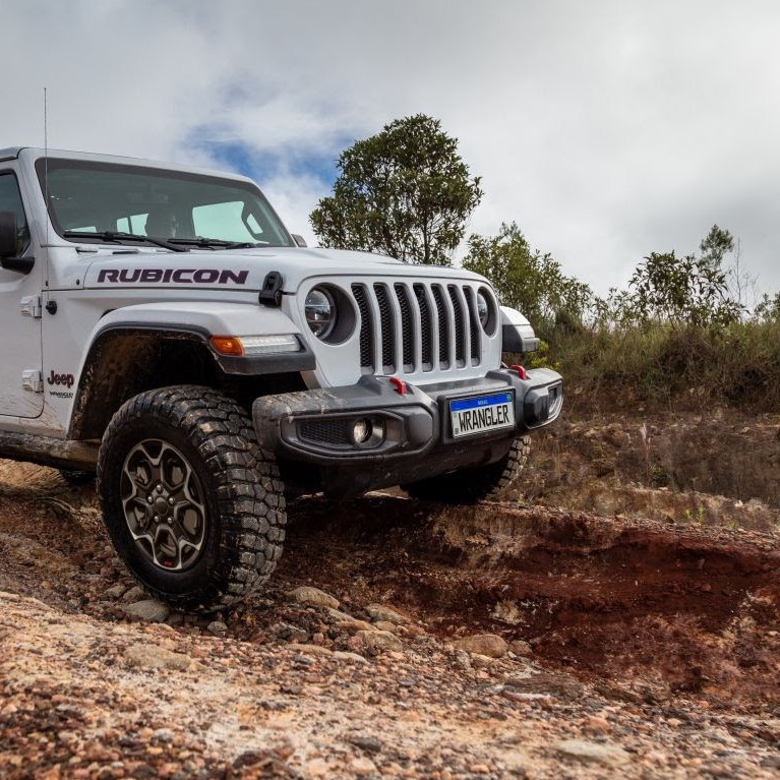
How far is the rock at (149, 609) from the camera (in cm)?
340.0
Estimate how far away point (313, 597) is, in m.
3.582
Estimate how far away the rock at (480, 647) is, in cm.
329.9
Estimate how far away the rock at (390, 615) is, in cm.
358.0
